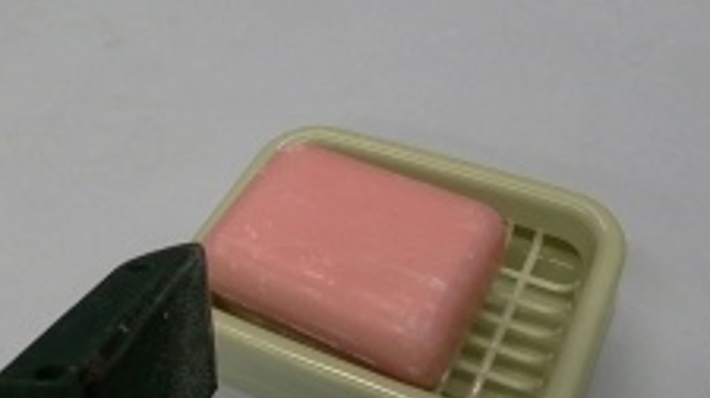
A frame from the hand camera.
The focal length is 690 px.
How big is the pink soap bar along its longest side in metres? Roughly is fine.
about 0.08 m

Quick one: depth of the pink soap bar in metres? Roughly is fine.
about 0.19 m

Set the gripper width for the pink soap bar: how wide is it in metres? Roughly is fine.
about 0.05 m

